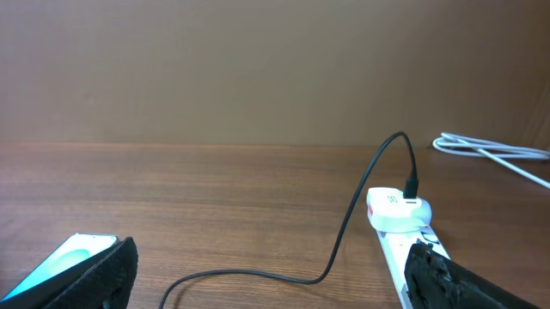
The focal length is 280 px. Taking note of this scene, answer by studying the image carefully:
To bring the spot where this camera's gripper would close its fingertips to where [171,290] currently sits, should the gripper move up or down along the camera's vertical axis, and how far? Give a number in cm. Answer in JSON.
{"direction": "down", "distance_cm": 11.3}

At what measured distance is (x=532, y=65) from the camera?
1.738 ft

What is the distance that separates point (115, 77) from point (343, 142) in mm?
516

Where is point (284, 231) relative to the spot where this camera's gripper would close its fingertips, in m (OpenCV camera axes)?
(0.017, 0.072, 0.286)

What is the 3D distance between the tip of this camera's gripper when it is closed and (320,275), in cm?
25.0

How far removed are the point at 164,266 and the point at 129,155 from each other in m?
0.35

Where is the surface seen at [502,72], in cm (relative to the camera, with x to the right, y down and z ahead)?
(44.9, -15.8, 53.9)

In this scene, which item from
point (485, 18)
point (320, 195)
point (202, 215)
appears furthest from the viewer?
point (485, 18)

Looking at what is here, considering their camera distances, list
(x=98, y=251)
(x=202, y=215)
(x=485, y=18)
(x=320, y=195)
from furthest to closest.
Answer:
(x=485, y=18) > (x=320, y=195) > (x=202, y=215) > (x=98, y=251)

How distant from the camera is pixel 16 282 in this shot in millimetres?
308

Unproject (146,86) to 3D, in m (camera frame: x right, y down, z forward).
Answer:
(-0.271, -0.145, 0.598)

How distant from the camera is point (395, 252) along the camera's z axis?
0.31 metres

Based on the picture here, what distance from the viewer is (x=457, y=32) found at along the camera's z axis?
1.682 ft

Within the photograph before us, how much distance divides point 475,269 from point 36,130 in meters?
0.90

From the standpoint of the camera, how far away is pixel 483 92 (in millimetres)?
558

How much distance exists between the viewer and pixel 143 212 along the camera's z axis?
1.382 ft

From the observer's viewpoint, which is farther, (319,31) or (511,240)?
(319,31)

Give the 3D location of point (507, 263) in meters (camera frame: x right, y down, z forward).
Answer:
(0.278, 0.130, 0.326)

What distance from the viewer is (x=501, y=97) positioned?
0.56 meters

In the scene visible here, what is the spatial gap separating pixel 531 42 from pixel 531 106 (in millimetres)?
130

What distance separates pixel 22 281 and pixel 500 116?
830 millimetres

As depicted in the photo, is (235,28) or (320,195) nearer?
(320,195)

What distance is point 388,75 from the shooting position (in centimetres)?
55.7

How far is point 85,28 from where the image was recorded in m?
0.55

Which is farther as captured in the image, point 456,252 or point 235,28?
point 235,28

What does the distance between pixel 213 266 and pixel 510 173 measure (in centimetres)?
55.9

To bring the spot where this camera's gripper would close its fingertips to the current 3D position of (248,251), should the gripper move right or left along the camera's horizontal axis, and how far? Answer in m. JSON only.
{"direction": "left", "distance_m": 0.029}
